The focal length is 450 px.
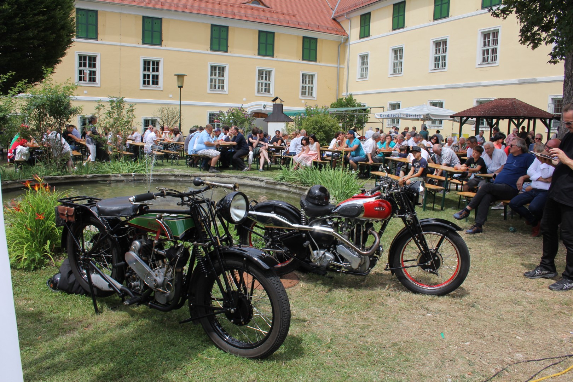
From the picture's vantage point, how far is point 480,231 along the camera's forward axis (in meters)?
7.10

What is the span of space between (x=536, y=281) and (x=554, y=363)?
1.94 meters

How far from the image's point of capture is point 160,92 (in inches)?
1201

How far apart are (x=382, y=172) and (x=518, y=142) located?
3.97 meters

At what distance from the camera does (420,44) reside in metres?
27.3

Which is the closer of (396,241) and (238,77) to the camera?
(396,241)

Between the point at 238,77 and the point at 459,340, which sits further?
the point at 238,77

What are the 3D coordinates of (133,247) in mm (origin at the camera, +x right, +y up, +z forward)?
(-1196, -441, 3551)

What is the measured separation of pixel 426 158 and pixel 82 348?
7.89 metres

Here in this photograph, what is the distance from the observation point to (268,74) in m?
33.5

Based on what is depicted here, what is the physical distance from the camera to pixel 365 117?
28438 millimetres

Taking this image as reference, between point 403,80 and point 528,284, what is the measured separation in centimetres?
2538

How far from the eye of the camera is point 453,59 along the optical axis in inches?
992

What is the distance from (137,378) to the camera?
3002 millimetres

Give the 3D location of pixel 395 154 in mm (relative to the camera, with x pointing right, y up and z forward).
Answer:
(3232, 1084, 13453)

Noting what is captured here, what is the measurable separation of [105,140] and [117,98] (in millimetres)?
1672

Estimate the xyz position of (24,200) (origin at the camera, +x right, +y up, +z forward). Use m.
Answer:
(-3.21, -0.11, 5.57)

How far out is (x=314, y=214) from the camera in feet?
15.2

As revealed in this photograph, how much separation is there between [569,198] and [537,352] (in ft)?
6.38

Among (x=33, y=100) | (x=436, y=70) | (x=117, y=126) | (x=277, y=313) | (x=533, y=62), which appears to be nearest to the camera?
(x=277, y=313)

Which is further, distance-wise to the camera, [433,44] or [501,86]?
[433,44]

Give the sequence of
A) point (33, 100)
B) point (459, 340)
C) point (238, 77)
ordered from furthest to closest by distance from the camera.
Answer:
point (238, 77) → point (33, 100) → point (459, 340)

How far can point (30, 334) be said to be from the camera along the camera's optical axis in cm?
354
